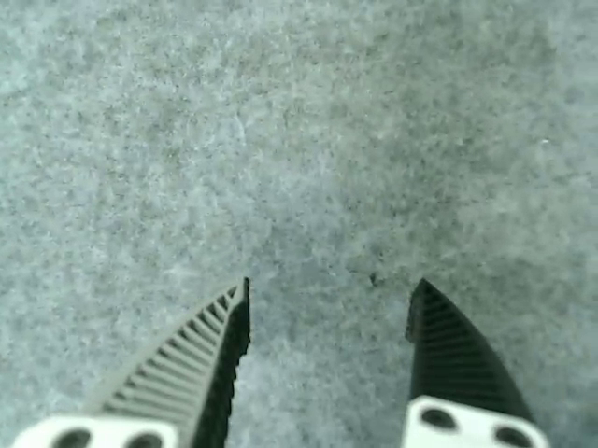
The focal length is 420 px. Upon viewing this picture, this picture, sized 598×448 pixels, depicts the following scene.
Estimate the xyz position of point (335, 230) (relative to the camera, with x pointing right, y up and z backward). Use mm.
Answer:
(13, -2, -145)

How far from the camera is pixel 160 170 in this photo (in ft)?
0.479

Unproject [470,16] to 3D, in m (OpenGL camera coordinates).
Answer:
(0.060, 0.073, -0.148)

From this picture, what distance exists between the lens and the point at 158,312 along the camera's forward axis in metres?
0.144

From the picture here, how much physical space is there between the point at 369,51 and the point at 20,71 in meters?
0.123

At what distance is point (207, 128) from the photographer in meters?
0.147

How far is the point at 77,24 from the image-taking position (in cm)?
15.0

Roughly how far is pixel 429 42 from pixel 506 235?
2.83 inches

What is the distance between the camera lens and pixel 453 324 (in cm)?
10.4

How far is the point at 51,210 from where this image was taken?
0.480ft

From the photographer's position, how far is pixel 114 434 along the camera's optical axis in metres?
0.069

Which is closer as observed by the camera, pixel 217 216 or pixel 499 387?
pixel 499 387

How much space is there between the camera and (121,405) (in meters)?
0.078

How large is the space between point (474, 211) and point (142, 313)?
11.8 cm

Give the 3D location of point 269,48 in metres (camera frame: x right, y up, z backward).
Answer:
(-0.010, 0.062, -0.148)

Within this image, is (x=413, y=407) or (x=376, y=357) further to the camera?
(x=376, y=357)

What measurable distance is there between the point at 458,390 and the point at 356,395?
0.067 metres

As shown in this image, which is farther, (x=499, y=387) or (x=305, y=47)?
(x=305, y=47)

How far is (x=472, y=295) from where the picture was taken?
143 millimetres

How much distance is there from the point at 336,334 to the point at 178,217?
0.067 m

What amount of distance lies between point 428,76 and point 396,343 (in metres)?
0.093
